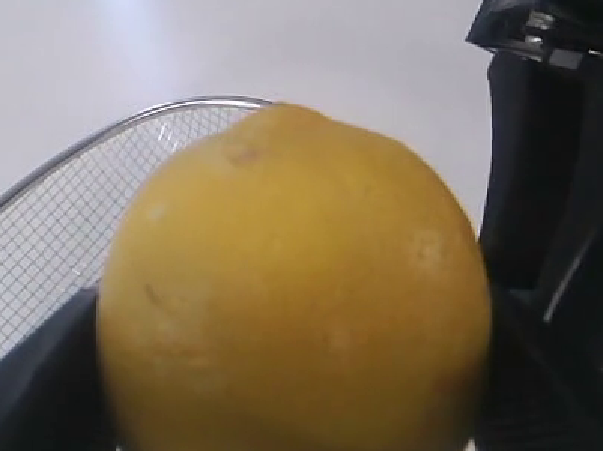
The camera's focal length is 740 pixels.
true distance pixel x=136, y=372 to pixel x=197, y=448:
1 centimeter
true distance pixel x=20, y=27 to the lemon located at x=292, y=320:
63 centimeters
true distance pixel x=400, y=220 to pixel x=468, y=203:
38 centimeters
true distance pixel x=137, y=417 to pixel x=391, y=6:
55 centimeters
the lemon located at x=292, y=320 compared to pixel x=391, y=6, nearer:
the lemon located at x=292, y=320
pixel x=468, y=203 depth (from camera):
47 centimeters
